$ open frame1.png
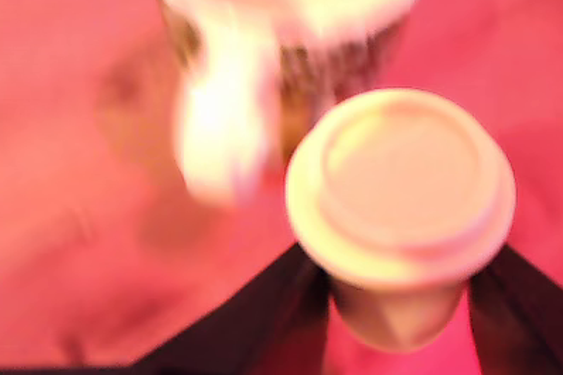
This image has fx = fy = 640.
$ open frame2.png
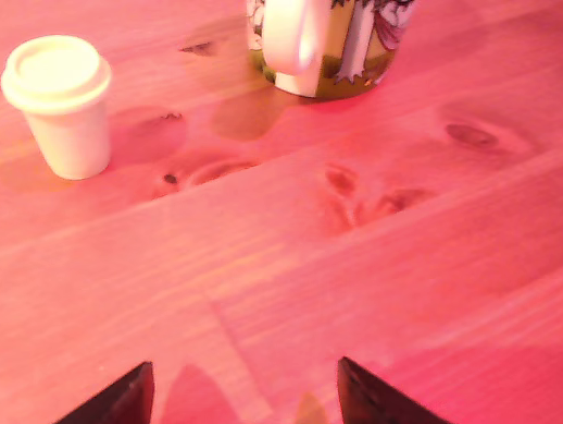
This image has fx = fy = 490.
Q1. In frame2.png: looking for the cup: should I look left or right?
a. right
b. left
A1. b

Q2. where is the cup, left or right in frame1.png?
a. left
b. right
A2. b

